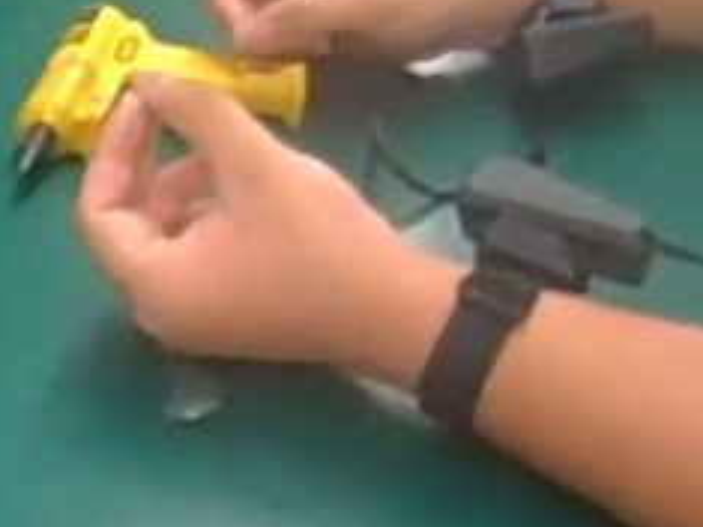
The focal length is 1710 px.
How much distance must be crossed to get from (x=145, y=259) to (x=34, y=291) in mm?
95

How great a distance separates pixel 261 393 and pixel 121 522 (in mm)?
87

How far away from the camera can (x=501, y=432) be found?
0.61m

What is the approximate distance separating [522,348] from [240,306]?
10.2 cm

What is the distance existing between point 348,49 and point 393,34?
0.121ft

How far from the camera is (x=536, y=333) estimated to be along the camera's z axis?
0.61 meters

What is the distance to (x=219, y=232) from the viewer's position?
0.63m

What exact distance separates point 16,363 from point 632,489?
241 millimetres

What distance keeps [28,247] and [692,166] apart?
0.33 metres

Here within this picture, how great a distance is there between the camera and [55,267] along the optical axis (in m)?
0.72

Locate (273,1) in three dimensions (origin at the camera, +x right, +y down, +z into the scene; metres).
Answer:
(-0.038, -0.126, 0.829)

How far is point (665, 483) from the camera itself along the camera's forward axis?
588 mm

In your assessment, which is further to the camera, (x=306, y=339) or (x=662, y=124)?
(x=662, y=124)

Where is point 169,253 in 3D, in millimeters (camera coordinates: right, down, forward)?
(-68, -4, 633)

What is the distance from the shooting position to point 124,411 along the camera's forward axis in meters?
0.65

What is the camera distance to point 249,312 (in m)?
0.63

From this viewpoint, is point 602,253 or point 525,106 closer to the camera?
point 602,253

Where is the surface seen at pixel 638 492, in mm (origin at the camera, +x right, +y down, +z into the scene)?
(96, 77, 592)

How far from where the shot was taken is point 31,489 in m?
0.61

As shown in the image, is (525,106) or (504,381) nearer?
(504,381)

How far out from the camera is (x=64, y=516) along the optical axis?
60.3 centimetres
